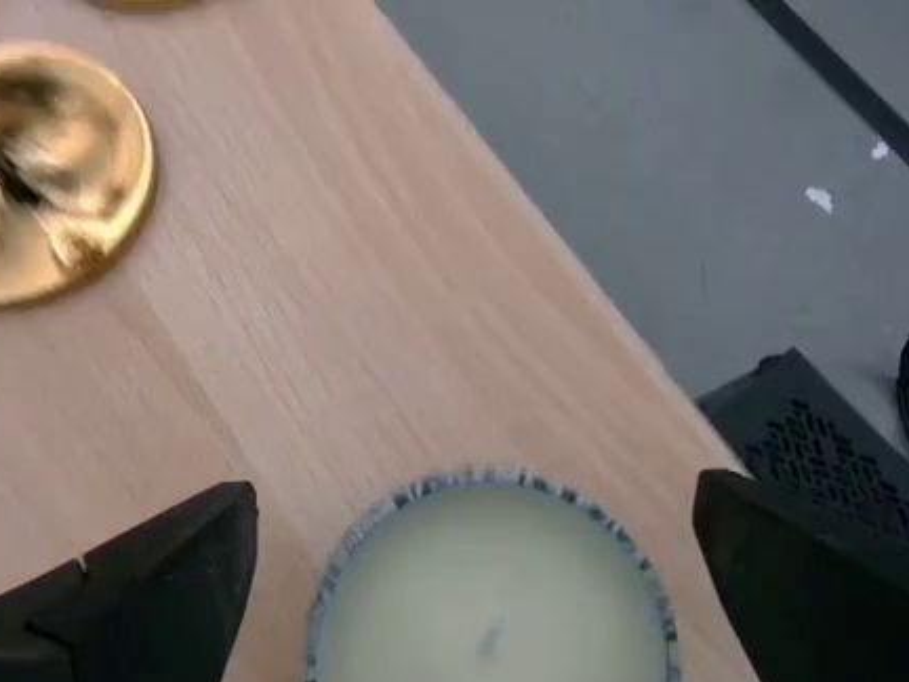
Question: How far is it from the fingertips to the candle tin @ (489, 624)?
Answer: Approximately 0.8 in.

